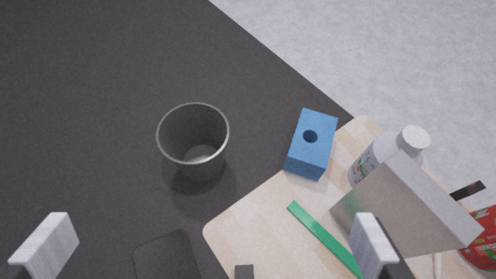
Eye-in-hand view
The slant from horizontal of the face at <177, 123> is 81°.
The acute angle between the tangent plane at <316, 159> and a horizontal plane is 0°.
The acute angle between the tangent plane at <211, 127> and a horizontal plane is 81°.
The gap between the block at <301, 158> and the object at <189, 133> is 85 millimetres.
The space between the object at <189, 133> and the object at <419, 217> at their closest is 154 millimetres.
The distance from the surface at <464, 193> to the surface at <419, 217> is 173 millimetres.
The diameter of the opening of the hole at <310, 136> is 22 millimetres.
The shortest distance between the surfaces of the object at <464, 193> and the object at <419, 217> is 116 millimetres.
